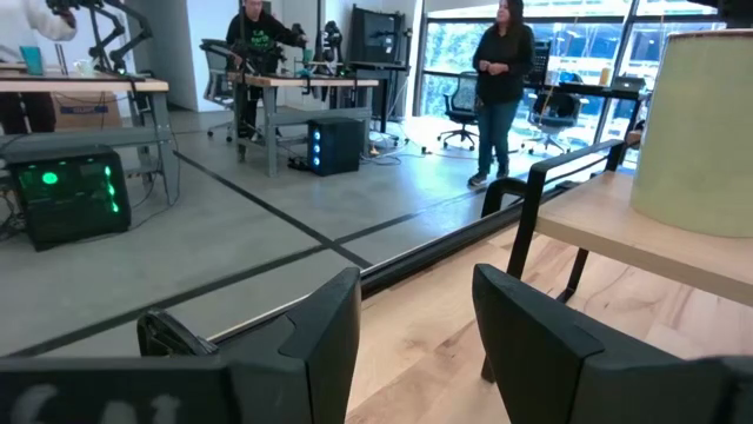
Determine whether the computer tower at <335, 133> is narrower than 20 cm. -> no
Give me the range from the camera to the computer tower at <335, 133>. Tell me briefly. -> About 336 cm.
